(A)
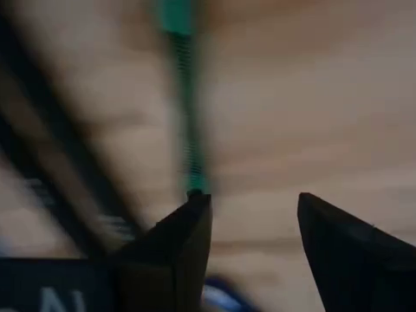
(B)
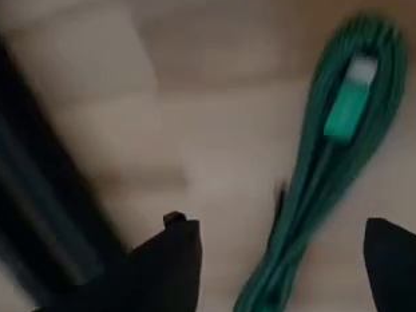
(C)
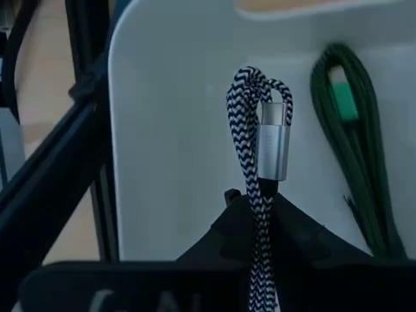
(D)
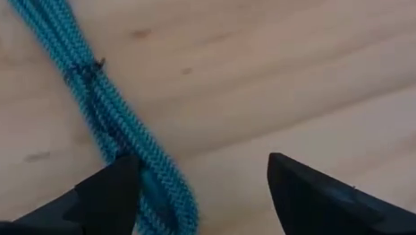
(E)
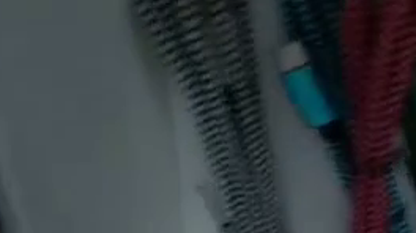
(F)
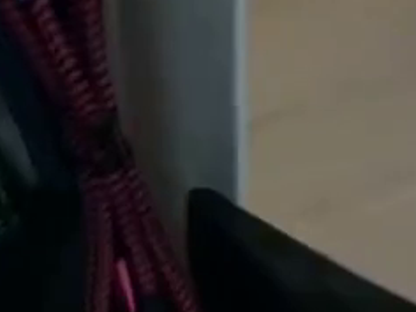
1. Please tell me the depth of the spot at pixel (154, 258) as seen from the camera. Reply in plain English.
Relative to the camera, the spot at pixel (154, 258) sits at a depth of 0.125 m.
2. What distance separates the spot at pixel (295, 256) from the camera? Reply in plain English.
The distance between the lens and the spot at pixel (295, 256) is 0.082 m.
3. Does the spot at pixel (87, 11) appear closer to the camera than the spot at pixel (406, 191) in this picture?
yes
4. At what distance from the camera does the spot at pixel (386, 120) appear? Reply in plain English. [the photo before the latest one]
The spot at pixel (386, 120) lies at roughly 0.129 m from the camera.
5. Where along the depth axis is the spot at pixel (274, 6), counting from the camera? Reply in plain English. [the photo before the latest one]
The range from the camera to the spot at pixel (274, 6) is 0.145 m.
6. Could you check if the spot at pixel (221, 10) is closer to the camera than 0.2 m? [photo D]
yes
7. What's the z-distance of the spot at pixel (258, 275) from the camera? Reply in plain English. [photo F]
The spot at pixel (258, 275) lies at roughly 0.080 m from the camera.
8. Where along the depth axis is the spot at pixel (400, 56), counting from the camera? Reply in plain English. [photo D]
Relative to the camera, the spot at pixel (400, 56) sits at a depth of 0.152 m.
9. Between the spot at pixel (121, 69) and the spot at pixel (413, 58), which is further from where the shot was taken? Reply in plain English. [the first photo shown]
Between the spot at pixel (413, 58) and the spot at pixel (121, 69), the more distant from the lens is the spot at pixel (121, 69).
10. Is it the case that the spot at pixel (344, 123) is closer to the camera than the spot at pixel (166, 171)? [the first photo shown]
yes
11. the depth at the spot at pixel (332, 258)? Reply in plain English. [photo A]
Along the camera's viewing axis, the spot at pixel (332, 258) is 0.076 m out.
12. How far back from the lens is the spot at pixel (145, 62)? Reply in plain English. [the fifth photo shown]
The camera sees the spot at pixel (145, 62) at a depth of 0.165 m.
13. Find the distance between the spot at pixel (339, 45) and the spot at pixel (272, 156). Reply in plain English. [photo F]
The Euclidean distance from the spot at pixel (339, 45) to the spot at pixel (272, 156) measures 0.037 m.
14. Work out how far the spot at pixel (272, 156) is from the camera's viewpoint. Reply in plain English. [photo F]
Measured from the camera, the spot at pixel (272, 156) is 0.180 m away.
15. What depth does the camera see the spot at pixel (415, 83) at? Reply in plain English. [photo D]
The distance between the lens and the spot at pixel (415, 83) is 0.150 m.
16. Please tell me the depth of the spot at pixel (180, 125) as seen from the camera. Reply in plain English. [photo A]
The picture puts the spot at pixel (180, 125) at a depth of 0.191 m.
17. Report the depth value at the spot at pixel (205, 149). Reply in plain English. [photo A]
The spot at pixel (205, 149) sits 0.196 m from the camera.
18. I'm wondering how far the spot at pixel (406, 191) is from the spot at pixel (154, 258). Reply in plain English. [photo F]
Measured point to point, the spot at pixel (154, 258) and the spot at pixel (406, 191) are 0.113 m apart.
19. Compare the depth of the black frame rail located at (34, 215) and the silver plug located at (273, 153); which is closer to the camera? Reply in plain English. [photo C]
Of the black frame rail located at (34, 215) and the silver plug located at (273, 153), the shallower in depth is the silver plug.
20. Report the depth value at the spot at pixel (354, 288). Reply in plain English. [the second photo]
The spot at pixel (354, 288) has a depth from the camera of 0.177 m.
